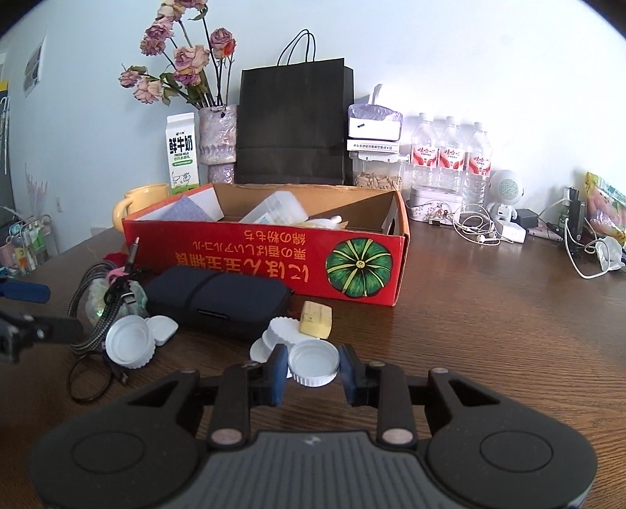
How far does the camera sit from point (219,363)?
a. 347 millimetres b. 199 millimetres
b. 199 millimetres
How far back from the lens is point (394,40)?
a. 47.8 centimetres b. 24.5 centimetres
a. 47.8 centimetres
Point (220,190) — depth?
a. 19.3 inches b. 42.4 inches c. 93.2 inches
a. 19.3 inches
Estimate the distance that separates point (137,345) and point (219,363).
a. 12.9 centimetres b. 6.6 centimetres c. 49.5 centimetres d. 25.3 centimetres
b. 6.6 centimetres
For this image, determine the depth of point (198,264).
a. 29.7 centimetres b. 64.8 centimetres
a. 29.7 centimetres
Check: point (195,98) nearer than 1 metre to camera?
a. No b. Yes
b. Yes
